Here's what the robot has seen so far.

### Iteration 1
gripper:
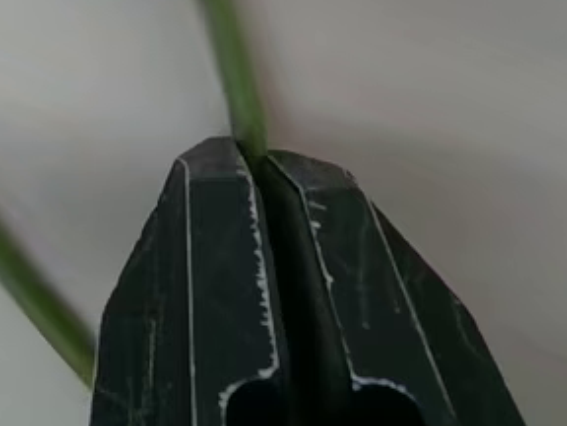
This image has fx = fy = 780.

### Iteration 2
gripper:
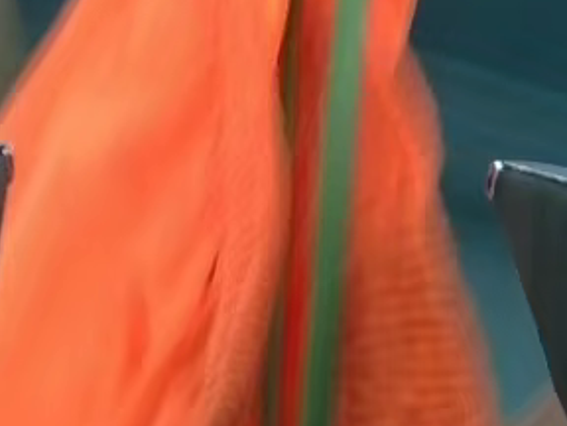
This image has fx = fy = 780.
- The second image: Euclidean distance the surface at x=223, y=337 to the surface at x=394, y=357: 2.1cm
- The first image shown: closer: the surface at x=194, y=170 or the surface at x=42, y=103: The surface at x=194, y=170
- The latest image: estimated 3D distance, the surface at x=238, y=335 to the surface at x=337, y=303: 1.3cm
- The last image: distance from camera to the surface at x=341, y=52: 10.7cm
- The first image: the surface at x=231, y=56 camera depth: 11.0cm
